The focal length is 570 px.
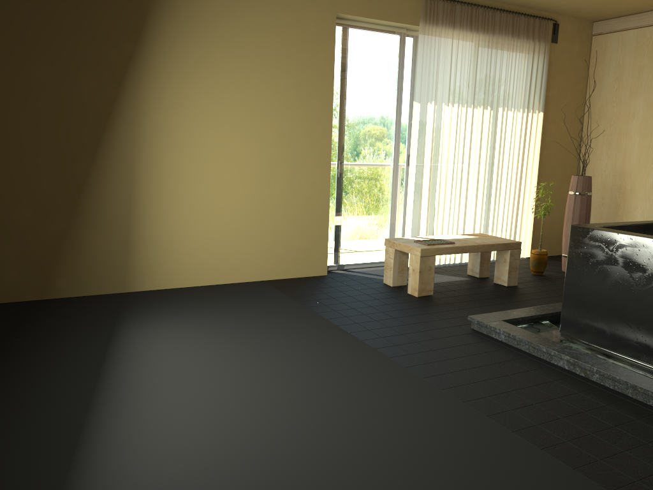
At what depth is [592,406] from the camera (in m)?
2.70

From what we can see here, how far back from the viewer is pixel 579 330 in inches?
138

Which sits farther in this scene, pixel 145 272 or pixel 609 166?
pixel 609 166

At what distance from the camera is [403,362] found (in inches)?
125

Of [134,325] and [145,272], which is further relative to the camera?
[145,272]

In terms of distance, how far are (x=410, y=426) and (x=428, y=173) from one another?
11.5 ft

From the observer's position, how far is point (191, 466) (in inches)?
82.4

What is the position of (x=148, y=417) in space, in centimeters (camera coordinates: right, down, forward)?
(-77, 78, 245)

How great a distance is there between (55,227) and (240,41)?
2.02 meters

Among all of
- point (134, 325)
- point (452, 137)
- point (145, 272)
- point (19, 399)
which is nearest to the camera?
point (19, 399)

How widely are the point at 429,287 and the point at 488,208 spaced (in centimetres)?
179

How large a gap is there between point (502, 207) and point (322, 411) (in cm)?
415

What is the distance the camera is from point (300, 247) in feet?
16.6

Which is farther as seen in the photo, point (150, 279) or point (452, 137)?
point (452, 137)

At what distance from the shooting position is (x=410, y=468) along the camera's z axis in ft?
6.97

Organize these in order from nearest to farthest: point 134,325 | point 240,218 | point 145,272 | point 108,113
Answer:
point 134,325 → point 108,113 → point 145,272 → point 240,218

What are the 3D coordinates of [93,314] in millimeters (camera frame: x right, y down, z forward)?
(-1579, 531, 3830)

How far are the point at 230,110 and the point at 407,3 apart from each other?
6.49ft

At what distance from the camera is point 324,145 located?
16.5 ft

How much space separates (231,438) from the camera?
90.6 inches

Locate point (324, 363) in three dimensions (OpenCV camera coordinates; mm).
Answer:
(-12, 700, 3121)

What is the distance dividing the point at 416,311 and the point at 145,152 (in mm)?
2368

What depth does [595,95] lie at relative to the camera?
637 centimetres
